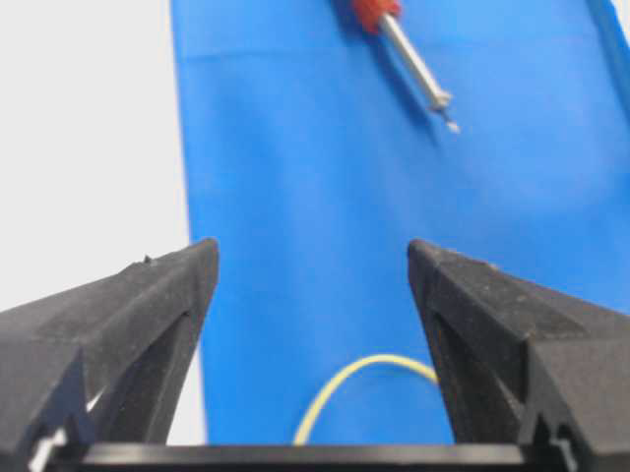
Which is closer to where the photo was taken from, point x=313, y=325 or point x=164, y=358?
point x=164, y=358

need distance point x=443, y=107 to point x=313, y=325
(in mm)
141 millimeters

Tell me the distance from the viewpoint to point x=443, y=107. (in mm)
348 millimeters

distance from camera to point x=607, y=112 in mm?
376 millimeters

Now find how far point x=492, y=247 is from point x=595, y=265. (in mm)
57 millimeters

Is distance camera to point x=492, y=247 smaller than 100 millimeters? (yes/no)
no

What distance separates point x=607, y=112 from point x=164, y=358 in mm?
341 millimeters

